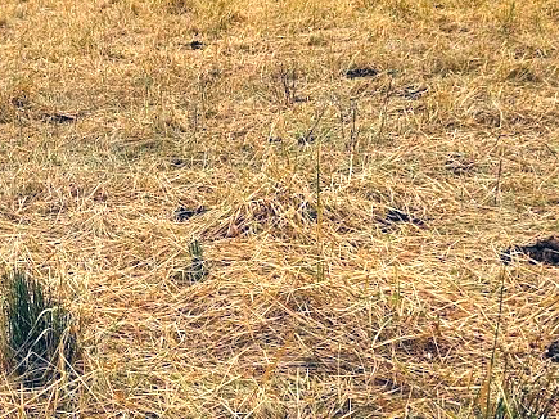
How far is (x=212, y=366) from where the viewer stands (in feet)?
6.47

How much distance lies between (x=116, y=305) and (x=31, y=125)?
194 centimetres

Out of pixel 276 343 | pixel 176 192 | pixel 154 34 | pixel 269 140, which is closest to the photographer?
pixel 276 343

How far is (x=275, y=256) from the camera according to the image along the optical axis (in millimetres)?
2523

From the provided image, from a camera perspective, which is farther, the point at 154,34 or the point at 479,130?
the point at 154,34

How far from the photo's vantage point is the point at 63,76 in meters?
4.70

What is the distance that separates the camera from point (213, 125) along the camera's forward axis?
12.6 feet

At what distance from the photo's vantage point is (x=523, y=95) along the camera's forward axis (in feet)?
13.7

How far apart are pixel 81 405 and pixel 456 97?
289cm

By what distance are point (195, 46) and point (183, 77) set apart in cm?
93

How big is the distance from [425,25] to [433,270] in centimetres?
369

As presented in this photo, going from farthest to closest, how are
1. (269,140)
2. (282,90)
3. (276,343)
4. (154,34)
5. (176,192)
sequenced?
(154,34), (282,90), (269,140), (176,192), (276,343)

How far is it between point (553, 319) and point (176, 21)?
15.9 feet

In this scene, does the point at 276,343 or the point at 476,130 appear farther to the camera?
the point at 476,130

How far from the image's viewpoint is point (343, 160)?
10.9 ft

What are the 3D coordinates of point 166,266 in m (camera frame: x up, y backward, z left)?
(-0.19, -2.45, 0.37)

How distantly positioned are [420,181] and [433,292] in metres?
0.90

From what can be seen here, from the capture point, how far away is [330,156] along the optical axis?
3386 millimetres

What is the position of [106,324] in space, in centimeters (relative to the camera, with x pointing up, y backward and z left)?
(-33, -211, 49)

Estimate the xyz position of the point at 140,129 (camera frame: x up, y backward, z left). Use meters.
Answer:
(0.40, -3.76, 0.70)

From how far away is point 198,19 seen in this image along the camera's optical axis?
632 centimetres

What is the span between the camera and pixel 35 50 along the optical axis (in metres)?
5.38

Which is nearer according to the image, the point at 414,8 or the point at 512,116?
the point at 512,116
